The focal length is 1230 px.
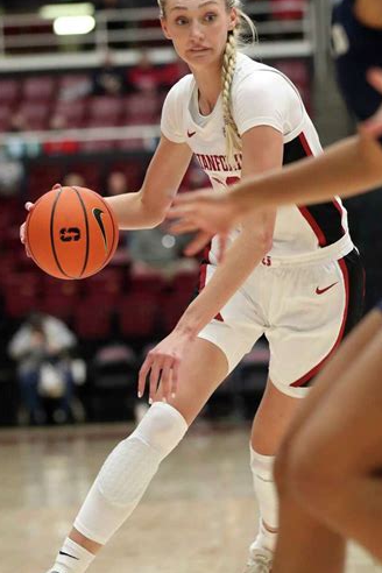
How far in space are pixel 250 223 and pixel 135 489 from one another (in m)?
0.93

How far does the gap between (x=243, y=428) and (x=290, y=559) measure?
32.9ft

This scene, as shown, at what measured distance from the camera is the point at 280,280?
416cm

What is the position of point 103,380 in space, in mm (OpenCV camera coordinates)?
(-948, 1012, 13321)

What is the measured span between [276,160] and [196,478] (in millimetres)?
5161

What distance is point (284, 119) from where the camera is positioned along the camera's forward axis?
3.89 metres

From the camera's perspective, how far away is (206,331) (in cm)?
408

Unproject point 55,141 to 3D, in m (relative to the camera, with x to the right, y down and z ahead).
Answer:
(-1.69, -1.81, 15.44)

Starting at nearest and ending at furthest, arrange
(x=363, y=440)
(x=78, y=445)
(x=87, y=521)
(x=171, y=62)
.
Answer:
1. (x=363, y=440)
2. (x=87, y=521)
3. (x=78, y=445)
4. (x=171, y=62)

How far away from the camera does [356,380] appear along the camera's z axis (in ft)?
7.15

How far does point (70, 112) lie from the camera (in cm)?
1655

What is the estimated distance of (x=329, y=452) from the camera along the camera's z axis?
2153 mm

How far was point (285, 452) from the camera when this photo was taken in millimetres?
2301

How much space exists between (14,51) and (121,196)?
653 inches

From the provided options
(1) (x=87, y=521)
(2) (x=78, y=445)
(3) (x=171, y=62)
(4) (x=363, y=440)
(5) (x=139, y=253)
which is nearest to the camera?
(4) (x=363, y=440)

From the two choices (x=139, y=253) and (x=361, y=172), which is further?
(x=139, y=253)

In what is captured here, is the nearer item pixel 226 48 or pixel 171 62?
pixel 226 48

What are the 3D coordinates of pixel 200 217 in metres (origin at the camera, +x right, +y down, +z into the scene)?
(0.02, -0.13, 2.23)

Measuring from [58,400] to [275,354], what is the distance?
9543mm

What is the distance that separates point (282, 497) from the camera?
2.38m

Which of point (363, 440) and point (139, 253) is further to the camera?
point (139, 253)

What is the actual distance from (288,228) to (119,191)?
9588mm

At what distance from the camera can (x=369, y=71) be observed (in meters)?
2.27
